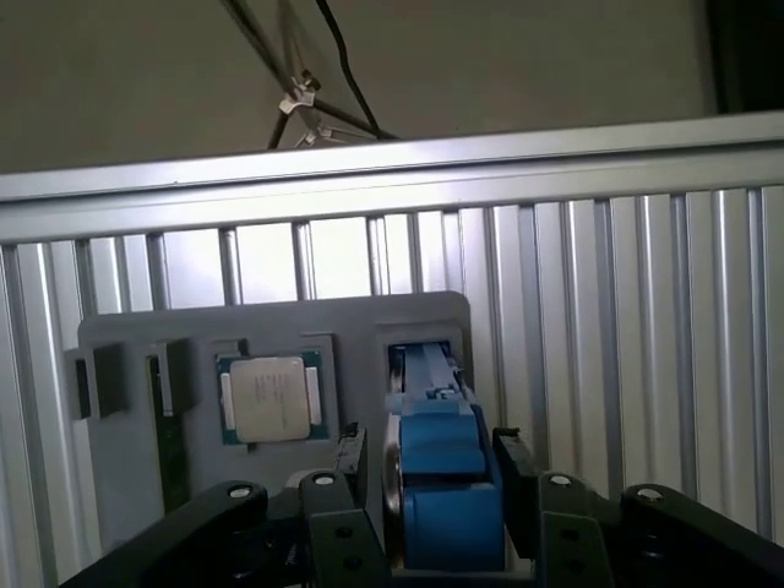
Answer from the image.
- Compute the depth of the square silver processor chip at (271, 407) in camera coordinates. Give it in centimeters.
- 23.7 cm.
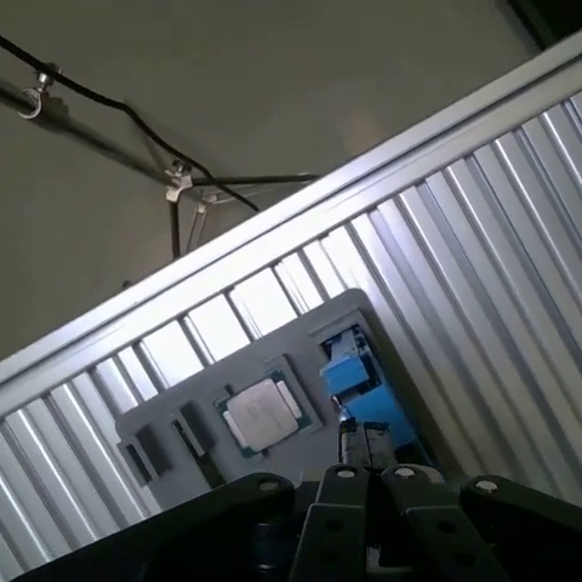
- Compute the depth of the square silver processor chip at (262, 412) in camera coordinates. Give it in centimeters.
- 32.7 cm.
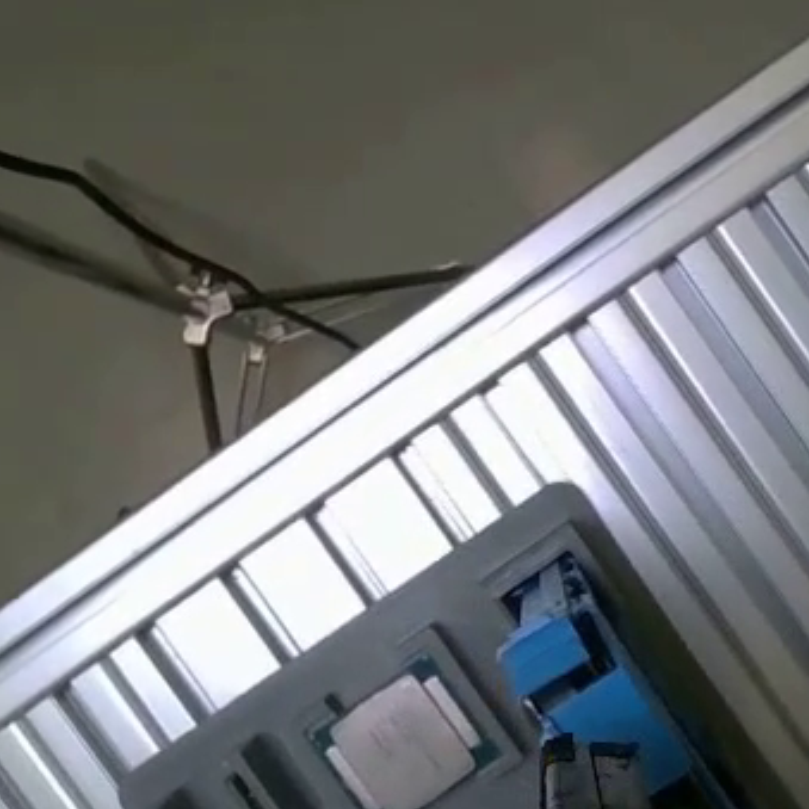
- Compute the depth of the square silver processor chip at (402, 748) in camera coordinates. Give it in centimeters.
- 32.8 cm.
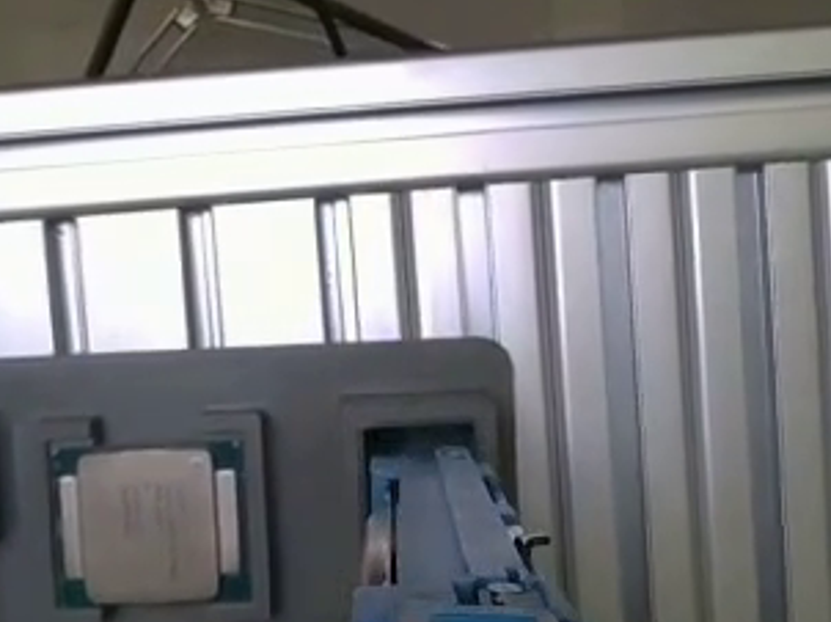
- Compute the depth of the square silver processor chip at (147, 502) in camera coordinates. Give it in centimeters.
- 29.4 cm.
